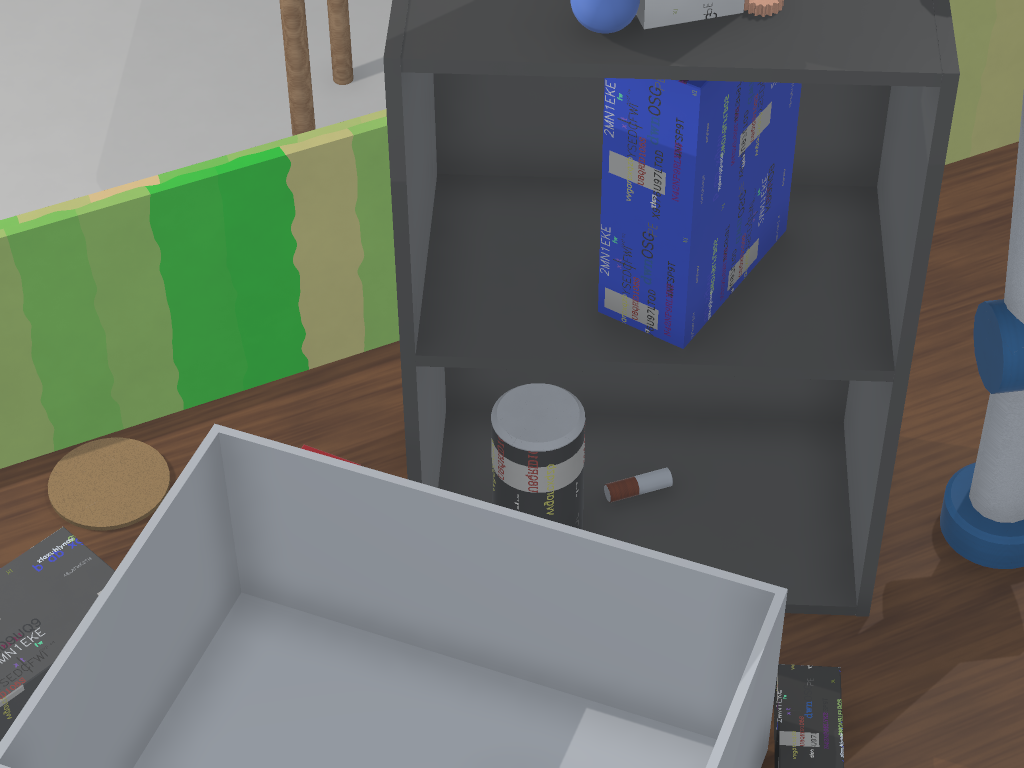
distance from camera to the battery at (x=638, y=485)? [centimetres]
Approx. 167 centimeters
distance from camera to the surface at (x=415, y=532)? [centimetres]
Approx. 150 centimeters
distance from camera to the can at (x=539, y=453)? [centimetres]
Approx. 155 centimeters
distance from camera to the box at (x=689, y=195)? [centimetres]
Approx. 136 centimeters
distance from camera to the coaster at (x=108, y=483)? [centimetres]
Approx. 170 centimeters
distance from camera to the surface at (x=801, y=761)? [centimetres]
Approx. 147 centimeters
